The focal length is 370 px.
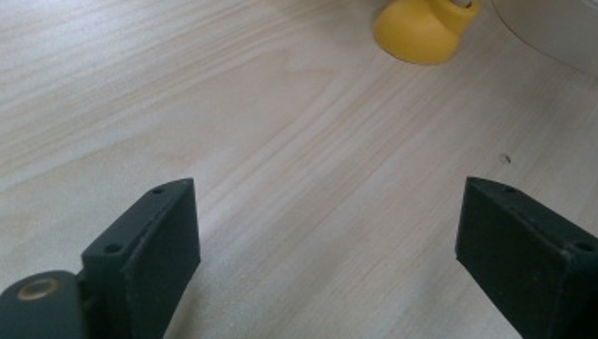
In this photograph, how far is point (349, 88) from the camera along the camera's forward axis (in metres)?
0.173

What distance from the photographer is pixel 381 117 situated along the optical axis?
17.0cm

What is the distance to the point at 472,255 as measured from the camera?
9.3cm

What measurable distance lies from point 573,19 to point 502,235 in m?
0.198

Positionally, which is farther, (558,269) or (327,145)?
(327,145)

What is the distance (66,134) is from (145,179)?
0.106ft

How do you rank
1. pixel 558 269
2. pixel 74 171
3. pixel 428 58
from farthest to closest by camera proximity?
pixel 428 58
pixel 74 171
pixel 558 269

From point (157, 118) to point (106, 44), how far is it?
4.1cm

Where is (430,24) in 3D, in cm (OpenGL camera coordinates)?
(6.5, 7.2, -18.2)

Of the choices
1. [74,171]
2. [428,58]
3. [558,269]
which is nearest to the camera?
[558,269]

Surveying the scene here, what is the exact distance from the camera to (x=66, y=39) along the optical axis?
14.4 cm

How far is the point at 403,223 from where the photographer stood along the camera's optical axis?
0.480 feet

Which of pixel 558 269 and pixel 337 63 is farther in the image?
pixel 337 63

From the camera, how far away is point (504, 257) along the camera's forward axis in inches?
3.18

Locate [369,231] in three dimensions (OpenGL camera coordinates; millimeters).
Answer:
(27, -24, -140)

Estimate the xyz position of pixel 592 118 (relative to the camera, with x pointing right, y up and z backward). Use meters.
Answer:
(0.168, 0.029, -0.211)

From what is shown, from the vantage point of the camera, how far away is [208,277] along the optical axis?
4.62 inches

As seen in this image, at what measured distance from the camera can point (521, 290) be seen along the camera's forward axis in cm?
7.6

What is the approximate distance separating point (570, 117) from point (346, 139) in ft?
0.465

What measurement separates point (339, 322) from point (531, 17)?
0.701ft

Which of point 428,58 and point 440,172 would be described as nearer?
point 440,172

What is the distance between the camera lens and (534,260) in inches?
2.83

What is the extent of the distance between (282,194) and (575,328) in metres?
0.093
